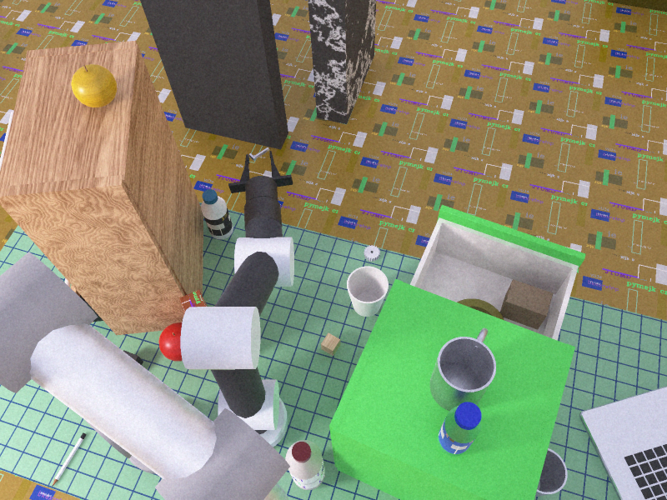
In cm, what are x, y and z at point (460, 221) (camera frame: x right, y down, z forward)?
(21.8, -4.9, 103.6)

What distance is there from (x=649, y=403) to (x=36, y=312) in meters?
1.053

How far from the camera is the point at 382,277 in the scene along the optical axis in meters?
1.195

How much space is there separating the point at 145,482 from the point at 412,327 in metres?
0.578

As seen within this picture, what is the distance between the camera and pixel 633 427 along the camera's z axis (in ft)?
3.612

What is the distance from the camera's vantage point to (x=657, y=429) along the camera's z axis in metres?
1.097

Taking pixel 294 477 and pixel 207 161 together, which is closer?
pixel 294 477

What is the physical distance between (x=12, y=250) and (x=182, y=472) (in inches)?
38.07

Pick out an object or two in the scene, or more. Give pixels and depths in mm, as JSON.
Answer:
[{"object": "bottle", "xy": [459, 429], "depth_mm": 726}]

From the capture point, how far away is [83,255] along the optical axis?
0.963 metres

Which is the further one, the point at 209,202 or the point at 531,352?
the point at 209,202

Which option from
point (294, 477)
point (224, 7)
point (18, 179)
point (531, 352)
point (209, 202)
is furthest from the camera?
point (224, 7)

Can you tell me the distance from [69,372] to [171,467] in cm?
13.5

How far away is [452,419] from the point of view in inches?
28.91

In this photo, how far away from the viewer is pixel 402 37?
2.615 metres

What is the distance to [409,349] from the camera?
894 millimetres

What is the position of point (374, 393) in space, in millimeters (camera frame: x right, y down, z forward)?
(59, 205, 862)

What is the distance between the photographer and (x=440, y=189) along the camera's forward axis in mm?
2203
